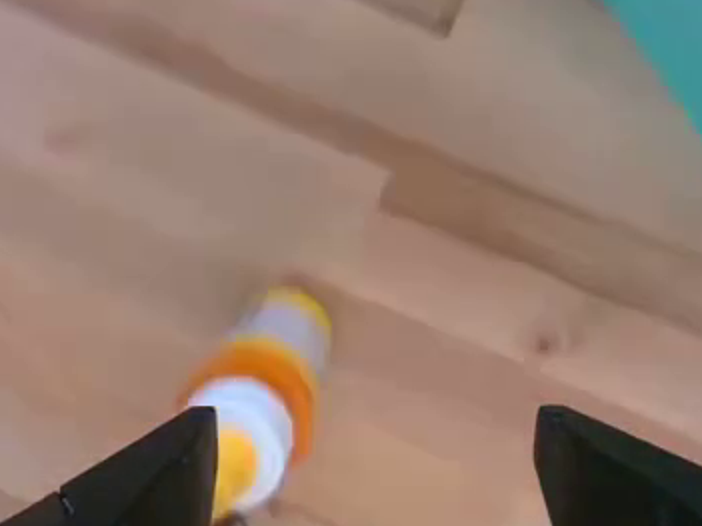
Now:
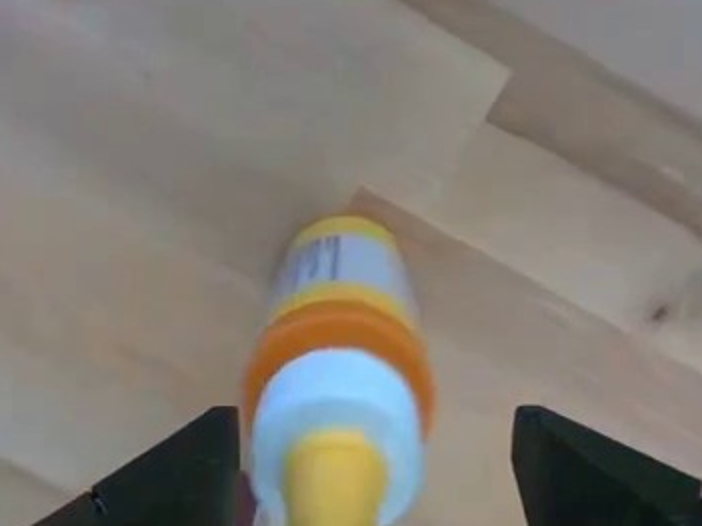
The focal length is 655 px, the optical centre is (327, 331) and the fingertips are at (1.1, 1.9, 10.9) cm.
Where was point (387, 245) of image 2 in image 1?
[305, 307]
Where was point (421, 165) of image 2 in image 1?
[330, 245]
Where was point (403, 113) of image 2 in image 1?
[312, 209]
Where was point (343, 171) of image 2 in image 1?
[271, 255]
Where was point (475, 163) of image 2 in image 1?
[372, 240]
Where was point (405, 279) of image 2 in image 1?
[316, 331]
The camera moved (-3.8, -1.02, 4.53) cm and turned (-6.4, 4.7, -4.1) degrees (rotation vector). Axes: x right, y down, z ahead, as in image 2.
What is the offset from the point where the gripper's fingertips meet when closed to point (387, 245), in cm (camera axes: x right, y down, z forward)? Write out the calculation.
Match in image 1: (305, 307)
Lens distortion: small
With the camera's turn undone = (305, 307) rotated by (6.4, -4.7, 4.1) degrees = (255, 229)
Parallax in x = 255 - 387 = -132 px
Pixels from centre = 255 - 327 = -72 px
Depth = (focal length * move right - pixels from centre * move ahead) / parallax = (655 * (-3.8) - (-72) * 4.53) / (-132) = (-2489 - (-326.16)) / (-132) = -2162.84 / (-132) = 16.4 cm
Right of the camera = (x - centre x) * depth / focal length = (387 - 327) * 16.4 / 655 = 1.5 cm
Down from the camera = (y - centre y) * depth / focal length = (245 - 331) * 16.4 / 655 = -2.2 cm
Offset = (right, down, depth) - fingertips = (1.5, -2.2, 16.4) - (1.1, 1.9, 10.9) = (0.4, -4.1, 5.5) cm
Is that point where the fingertips would close? no
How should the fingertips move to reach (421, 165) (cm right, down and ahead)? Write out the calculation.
Match in image 1: (330, 245)
Lens distortion: small
With the camera's turn undone = (330, 245) rotated by (6.4, -4.7, 4.1) degrees = (285, 167)
Parallax in x = 285 - 421 = -136 px
Pixels from centre = 285 - 327 = -42 px
Depth = (focal length * move right - pixels from centre * move ahead) / parallax = (655 * (-3.8) - (-42) * 4.53) / (-136) = (-2489 - (-190.26)) / (-136) = -2298.74 / (-136) = 16.9 cm
Right of the camera = (x - centre x) * depth / focal length = (421 - 327) * 16.9 / 655 = 2.4 cm
Down from the camera = (y - centre y) * depth / focal length = (165 - 331) * 16.9 / 655 = -4.3 cm
Offset = (right, down, depth) - fingertips = (2.4, -4.3, 16.9) - (1.1, 1.9, 10.9) = (1.3, -6.2, 6.0) cm
Is that point where the fingertips would close? no
